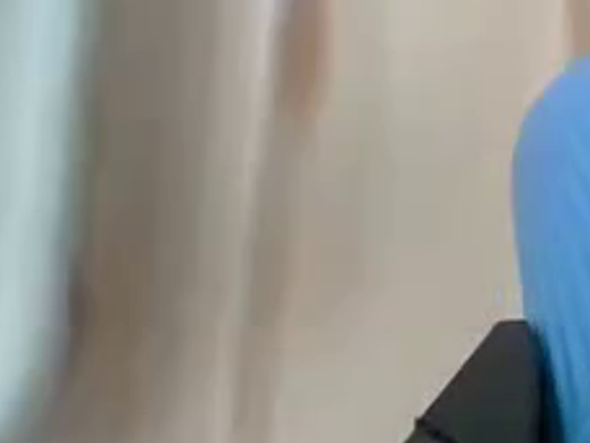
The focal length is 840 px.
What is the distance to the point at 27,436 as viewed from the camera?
26.6 centimetres

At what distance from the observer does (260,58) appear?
0.875 ft

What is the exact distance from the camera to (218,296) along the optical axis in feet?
0.88

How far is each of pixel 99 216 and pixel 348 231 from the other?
7.3cm

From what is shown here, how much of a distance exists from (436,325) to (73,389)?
0.364 ft

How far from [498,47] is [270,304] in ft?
0.37

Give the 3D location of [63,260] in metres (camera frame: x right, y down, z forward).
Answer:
(-0.063, 0.011, 0.259)

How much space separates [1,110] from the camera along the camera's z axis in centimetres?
26.0

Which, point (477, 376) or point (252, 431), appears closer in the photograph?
point (477, 376)

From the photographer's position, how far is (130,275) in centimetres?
26.7

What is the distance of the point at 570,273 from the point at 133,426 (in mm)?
199

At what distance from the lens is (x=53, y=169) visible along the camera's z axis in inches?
10.28

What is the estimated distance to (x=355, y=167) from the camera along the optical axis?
27.1cm

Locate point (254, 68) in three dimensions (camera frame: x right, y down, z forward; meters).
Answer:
(-0.011, -0.047, 0.267)

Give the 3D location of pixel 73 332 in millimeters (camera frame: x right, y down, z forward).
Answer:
(-62, 32, 264)

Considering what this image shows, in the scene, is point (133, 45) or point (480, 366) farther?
point (133, 45)

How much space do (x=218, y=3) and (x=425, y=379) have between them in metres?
0.14

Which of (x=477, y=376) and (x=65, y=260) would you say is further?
(x=65, y=260)

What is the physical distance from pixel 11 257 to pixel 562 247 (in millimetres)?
192

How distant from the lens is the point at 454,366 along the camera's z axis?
277mm

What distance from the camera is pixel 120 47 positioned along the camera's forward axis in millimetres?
261
